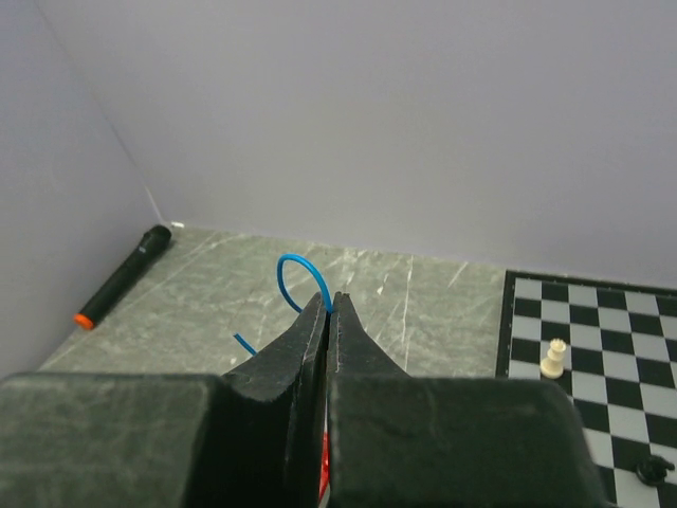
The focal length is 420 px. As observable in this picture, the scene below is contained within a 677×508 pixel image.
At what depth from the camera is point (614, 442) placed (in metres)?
0.44

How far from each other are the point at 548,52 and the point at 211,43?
44.5cm

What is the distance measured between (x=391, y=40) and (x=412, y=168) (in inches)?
7.03

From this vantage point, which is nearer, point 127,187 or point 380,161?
point 380,161

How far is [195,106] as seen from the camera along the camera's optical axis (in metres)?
0.68

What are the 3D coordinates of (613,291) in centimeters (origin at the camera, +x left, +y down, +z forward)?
(-37.4, 5.6, 57.8)

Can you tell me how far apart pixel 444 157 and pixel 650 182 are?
249 millimetres

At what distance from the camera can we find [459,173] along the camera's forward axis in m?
0.58

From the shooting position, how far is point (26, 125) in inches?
25.94

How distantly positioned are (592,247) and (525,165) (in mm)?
164

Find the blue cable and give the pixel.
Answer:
(299, 257)

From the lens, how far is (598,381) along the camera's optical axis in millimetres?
489

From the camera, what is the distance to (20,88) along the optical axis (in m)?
0.65

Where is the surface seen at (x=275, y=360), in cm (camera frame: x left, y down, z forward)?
(1.5, 2.3, 8.7)

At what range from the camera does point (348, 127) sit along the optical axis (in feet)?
1.97

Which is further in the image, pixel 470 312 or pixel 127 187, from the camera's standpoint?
pixel 127 187

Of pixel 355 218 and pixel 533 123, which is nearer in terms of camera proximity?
pixel 533 123

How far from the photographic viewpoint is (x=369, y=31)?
0.50 m
